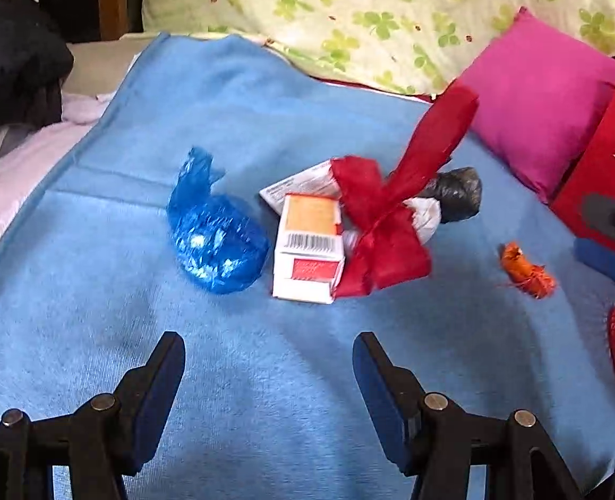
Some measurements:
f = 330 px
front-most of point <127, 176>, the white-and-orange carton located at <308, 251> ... the white-and-orange carton located at <308, 251>
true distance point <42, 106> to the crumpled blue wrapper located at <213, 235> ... 19.4 inches
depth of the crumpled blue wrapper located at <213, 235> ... 8.0 inches
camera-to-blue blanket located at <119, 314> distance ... 7.9 inches
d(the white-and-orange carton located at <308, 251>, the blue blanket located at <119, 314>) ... 5.6 inches
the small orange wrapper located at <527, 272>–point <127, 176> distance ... 17.2 inches
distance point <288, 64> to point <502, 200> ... 19.0 inches
